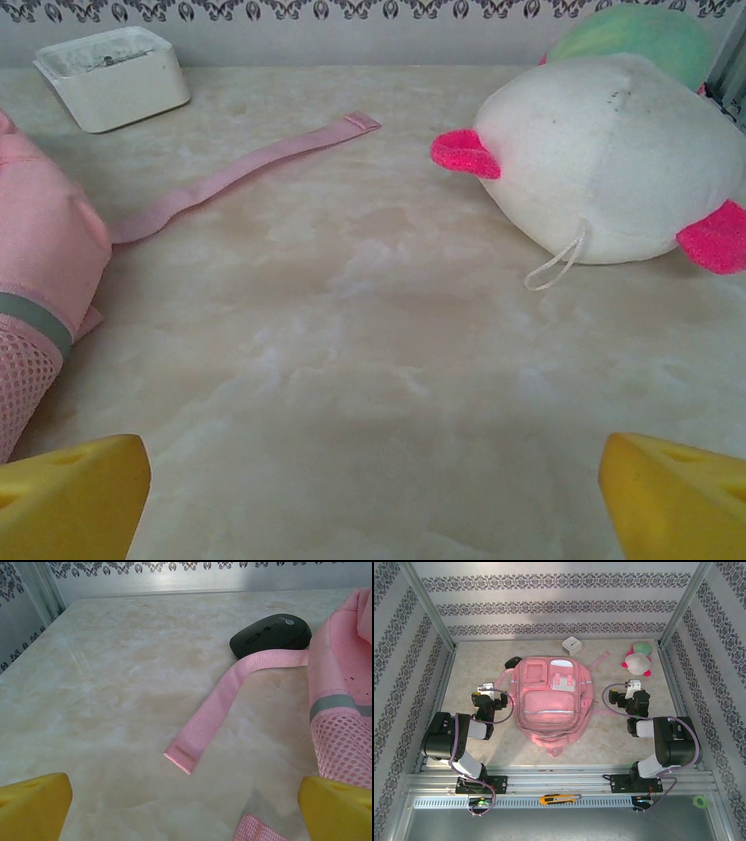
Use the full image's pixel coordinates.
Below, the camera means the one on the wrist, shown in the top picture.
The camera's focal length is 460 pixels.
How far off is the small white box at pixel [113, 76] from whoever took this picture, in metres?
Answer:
0.328 metres
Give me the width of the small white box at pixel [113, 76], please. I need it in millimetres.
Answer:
86 millimetres
